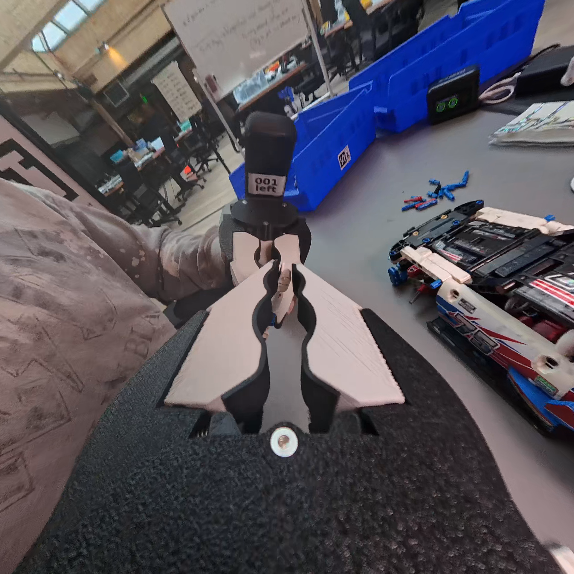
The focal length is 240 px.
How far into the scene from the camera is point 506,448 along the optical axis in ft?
0.49

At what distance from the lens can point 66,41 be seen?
15.451 feet

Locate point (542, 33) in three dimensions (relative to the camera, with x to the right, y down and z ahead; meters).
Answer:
(1.873, -1.855, 1.763)

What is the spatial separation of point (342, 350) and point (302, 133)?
2.328 ft

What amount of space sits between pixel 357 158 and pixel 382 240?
29.3 cm

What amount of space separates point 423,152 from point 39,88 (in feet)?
24.74

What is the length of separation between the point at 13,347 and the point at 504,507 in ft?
1.00

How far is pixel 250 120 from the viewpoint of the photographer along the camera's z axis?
0.661 feet

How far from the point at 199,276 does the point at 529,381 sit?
1.287 feet

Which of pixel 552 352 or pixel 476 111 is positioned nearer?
pixel 552 352

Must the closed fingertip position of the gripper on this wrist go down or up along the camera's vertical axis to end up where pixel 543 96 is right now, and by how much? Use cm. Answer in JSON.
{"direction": "up", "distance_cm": 26.8}

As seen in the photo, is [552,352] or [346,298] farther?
[552,352]

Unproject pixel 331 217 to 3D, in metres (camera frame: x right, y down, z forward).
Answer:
(0.077, -0.121, 0.419)

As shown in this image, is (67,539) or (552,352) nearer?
(67,539)

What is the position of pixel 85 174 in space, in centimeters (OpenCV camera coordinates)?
(-366.2, -204.7, 438.0)

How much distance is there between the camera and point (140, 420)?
0.06m

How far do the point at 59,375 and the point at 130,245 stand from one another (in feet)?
0.70

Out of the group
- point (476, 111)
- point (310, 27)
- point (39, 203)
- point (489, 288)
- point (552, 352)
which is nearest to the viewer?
point (552, 352)

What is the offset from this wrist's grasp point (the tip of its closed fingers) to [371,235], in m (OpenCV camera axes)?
(0.119, -0.059, 0.187)

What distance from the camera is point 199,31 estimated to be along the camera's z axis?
1.77m

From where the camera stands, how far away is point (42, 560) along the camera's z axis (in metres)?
0.04

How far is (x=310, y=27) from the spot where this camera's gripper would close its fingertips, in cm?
256.6

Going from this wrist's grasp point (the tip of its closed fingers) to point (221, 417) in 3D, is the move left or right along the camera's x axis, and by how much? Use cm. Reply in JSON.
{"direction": "left", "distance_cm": 1.6}

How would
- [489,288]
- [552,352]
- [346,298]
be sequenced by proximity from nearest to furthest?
[346,298] < [552,352] < [489,288]

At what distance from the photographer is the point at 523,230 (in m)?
0.18

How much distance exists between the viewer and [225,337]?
8.3 centimetres

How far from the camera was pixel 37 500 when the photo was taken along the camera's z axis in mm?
174
